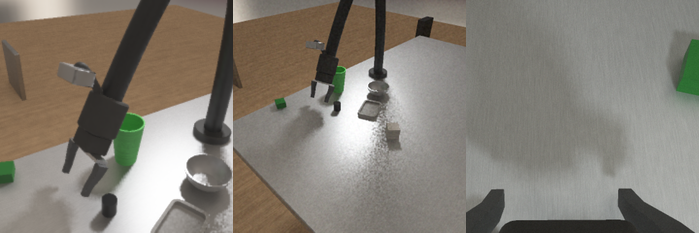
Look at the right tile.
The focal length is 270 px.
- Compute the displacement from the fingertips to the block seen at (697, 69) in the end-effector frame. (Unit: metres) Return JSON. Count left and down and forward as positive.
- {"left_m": -0.103, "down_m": -0.083, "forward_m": 0.043}
